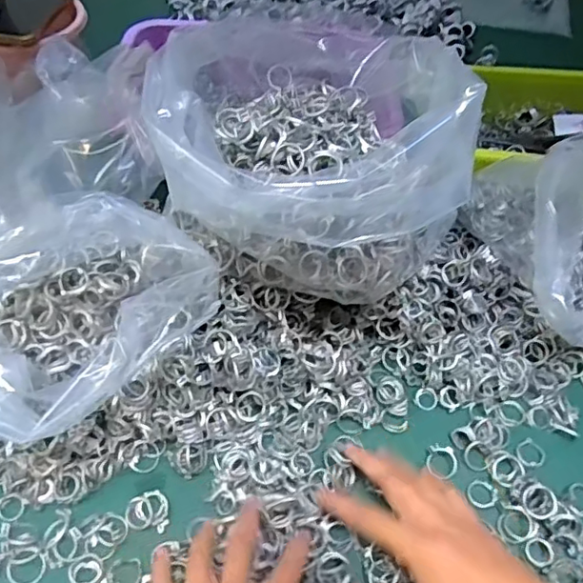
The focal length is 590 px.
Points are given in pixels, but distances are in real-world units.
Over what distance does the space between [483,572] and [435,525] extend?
37 mm

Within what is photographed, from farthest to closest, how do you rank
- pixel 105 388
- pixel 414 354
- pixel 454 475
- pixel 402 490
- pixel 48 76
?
pixel 48 76, pixel 414 354, pixel 454 475, pixel 402 490, pixel 105 388

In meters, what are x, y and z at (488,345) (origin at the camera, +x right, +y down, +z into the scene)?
(0.159, 0.044, 0.480)

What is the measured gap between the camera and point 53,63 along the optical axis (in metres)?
0.565

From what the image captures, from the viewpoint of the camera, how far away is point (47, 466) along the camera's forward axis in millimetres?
396

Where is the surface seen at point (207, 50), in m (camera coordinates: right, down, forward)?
(-0.054, -0.154, 0.377)

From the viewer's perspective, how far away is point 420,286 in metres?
0.479

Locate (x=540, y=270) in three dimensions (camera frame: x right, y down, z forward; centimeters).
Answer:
(17.6, -1.5, 41.9)

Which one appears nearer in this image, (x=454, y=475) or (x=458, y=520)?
(x=458, y=520)

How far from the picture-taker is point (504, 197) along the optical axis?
0.501 metres

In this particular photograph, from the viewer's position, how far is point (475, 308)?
475 mm

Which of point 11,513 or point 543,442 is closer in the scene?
point 11,513

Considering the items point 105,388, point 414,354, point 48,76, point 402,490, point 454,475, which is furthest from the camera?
point 48,76

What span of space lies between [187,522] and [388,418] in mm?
167

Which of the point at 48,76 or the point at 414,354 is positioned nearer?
the point at 414,354

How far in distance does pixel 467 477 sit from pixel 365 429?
0.262 feet

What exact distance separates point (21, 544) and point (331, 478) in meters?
0.206

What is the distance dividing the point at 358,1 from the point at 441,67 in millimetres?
506

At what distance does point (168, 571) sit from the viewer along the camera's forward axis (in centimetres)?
35.8

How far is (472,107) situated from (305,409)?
0.787ft

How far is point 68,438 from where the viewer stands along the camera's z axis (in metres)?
0.406

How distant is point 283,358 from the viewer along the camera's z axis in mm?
445

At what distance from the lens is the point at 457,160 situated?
34.6 cm
